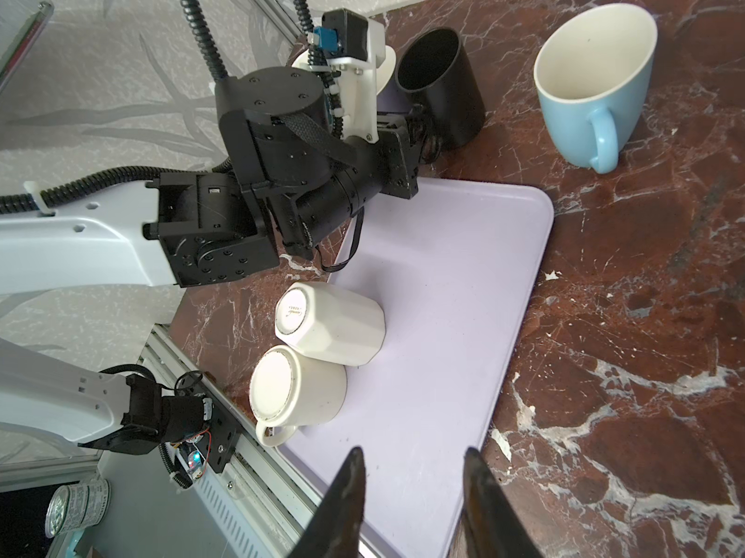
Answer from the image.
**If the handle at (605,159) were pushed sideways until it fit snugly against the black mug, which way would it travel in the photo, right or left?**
left

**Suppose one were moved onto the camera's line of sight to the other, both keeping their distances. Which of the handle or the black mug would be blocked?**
the black mug

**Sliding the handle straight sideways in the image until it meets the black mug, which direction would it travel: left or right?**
left

